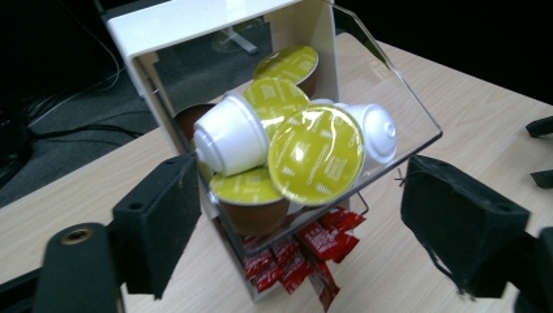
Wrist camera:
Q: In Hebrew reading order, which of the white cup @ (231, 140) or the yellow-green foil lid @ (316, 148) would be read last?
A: the white cup
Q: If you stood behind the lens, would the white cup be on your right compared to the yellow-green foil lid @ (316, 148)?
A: no
